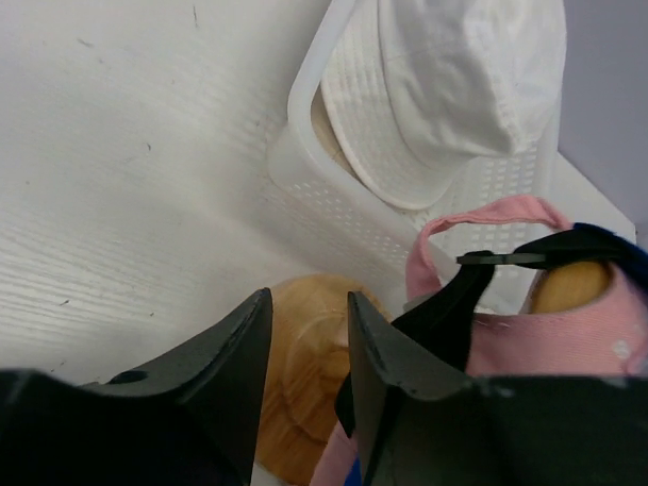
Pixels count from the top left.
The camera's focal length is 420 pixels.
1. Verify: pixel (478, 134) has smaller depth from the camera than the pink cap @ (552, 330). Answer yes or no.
No
